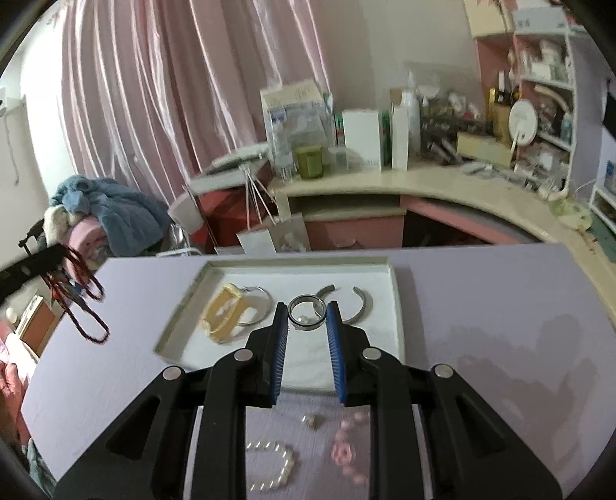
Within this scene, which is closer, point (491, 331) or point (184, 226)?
point (491, 331)

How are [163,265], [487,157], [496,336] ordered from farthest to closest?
[487,157], [163,265], [496,336]

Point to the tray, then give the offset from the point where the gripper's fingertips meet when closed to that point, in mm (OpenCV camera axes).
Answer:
(181, 322), offset (-185, 70, 171)

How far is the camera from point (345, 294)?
1.017 feet

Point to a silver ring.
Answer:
(307, 312)

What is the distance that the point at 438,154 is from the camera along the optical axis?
0.675 meters

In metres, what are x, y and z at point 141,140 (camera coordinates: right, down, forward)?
(-0.818, -0.540, 0.868)

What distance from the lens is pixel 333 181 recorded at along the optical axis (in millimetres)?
657

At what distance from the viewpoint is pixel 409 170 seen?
66.6cm

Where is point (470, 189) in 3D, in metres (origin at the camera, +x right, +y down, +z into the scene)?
(0.449, -0.167, 0.527)

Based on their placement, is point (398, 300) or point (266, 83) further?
point (266, 83)

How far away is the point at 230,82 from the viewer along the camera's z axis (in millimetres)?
737

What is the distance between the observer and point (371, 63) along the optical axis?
27.92 inches

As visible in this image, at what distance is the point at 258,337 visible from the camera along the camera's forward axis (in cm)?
9.0

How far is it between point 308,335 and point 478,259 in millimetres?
291

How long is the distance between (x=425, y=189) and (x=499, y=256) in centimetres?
31.1

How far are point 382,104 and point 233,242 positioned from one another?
0.810 m

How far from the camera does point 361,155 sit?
2.176 ft

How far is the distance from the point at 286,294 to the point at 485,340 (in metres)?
0.272
